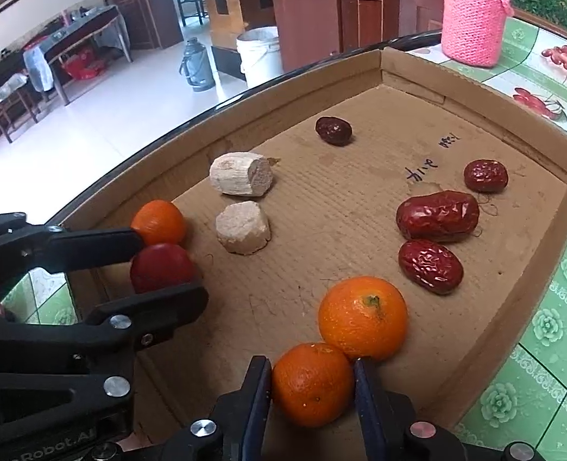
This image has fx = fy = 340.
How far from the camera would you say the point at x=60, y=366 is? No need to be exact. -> Estimated at 8 cm.
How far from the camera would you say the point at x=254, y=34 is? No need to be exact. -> Estimated at 173 cm.
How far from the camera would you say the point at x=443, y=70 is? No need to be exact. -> Estimated at 23 cm.
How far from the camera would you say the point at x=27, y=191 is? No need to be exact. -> Estimated at 175 cm.
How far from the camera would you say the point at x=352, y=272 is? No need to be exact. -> Estimated at 16 cm.
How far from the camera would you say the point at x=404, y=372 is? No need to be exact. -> Estimated at 12 cm.
